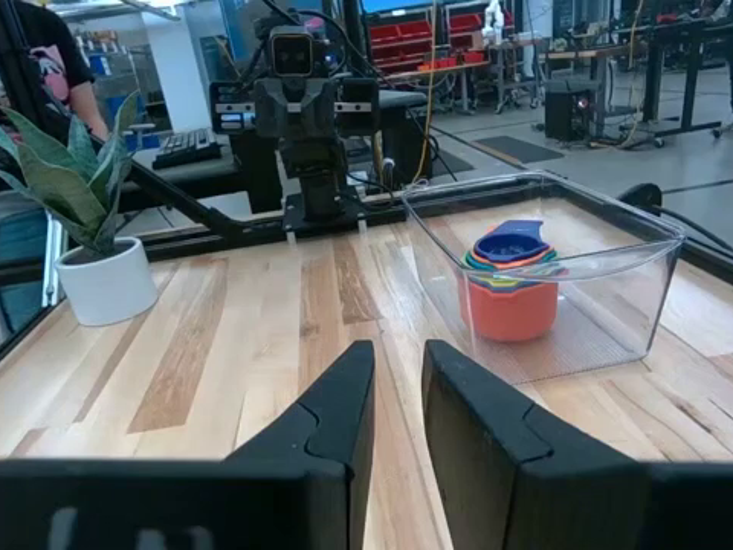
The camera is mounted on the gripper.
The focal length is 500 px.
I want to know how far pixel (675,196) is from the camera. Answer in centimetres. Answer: 320.2 centimetres
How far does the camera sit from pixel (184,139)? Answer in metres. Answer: 1.306 metres
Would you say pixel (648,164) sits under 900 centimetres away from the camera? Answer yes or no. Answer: yes
